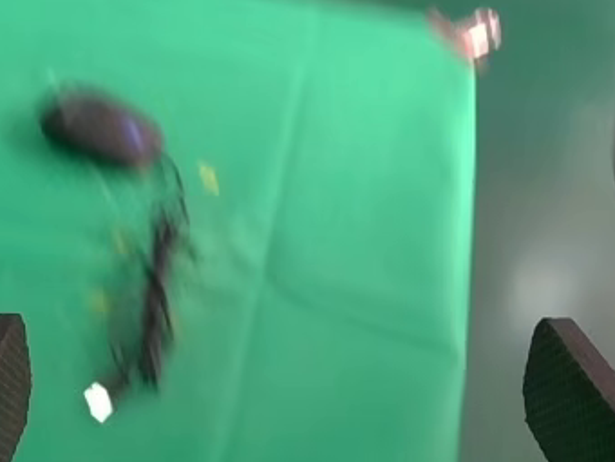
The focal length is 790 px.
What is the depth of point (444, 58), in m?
0.759
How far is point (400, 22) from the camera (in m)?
0.784
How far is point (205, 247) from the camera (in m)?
0.605
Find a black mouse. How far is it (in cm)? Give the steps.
Position in the image: (91, 124)
Endpoints: (46, 107), (162, 149)
Size in the image = √((162 − 46)² + (149 − 107)²) = 123 px
Actual size ≈ 9.9 cm
Distance = focal length × actual size / size in the image = 790 × 9.9 / 123 = 63.6 cm
